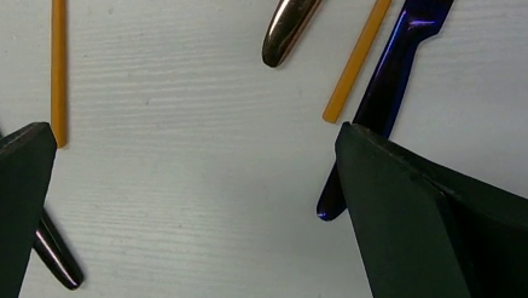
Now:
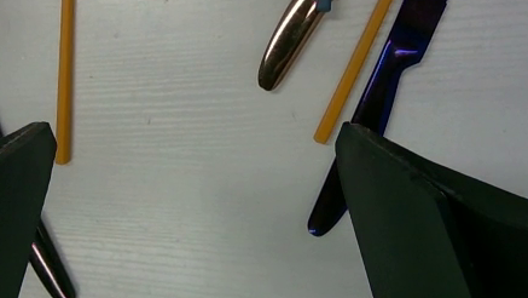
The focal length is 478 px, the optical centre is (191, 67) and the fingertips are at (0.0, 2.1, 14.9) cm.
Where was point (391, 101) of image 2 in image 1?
[406, 76]
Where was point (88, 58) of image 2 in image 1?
[82, 36]
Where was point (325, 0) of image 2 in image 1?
out of view
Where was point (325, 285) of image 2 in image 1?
[335, 271]
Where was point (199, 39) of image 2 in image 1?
[199, 13]
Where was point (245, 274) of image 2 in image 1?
[251, 260]
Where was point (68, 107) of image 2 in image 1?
[62, 90]
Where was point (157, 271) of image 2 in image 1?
[160, 258]
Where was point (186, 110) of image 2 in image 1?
[186, 89]
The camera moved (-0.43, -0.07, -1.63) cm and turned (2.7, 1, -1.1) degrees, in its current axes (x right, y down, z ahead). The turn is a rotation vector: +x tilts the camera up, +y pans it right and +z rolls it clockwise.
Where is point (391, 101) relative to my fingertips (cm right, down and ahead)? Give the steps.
In image 1: (406, 76)
Lens distortion: small
With the camera's turn undone = (406, 76) rotated by (-2.7, -1, 1.1) degrees = (396, 102)
Parallax in x = 396 - 391 = 5 px, too small to triangulate
Depth ≈ 23.2 cm
Right of the camera = (x - centre x) × depth / focal length = (391 - 191) × 23.2 / 478 = 9.7 cm
Down from the camera = (y - centre y) × depth / focal length = (101 - 67) × 23.2 / 478 = 1.7 cm
Offset = (right, down, depth) - fingertips = (9.7, 1.7, 23.2) - (0.0, 2.1, 14.9) = (9.7, -0.4, 8.3) cm
Is that point where the fingertips would close? no
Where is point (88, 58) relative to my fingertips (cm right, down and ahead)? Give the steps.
In image 1: (82, 36)
Lens distortion: small
With the camera's turn undone = (82, 36) rotated by (-2.7, -1, 1.1) degrees = (74, 56)
Parallax in x = 74 - 88 = -14 px
Pixels from centre = 74 - 191 = -117 px
Depth = (focal length × move right - pixels from centre × move ahead) / parallax = (478 × (-0.43) - (-117) × (-1.63)) / (-14) = (-205.54 - 190.71) / (-14) = -396.25 / (-14) = 28.3 cm
Right of the camera = (x - centre x) × depth / focal length = (88 - 191) × 28.3 / 478 = -6.1 cm
Down from the camera = (y - centre y) × depth / focal length = (58 - 67) × 28.3 / 478 = -0.5 cm
Offset = (right, down, depth) - fingertips = (-6.1, -0.5, 28.3) - (0.0, 2.1, 14.9) = (-6.1, -2.6, 13.4) cm
Is that point where the fingertips would close? no
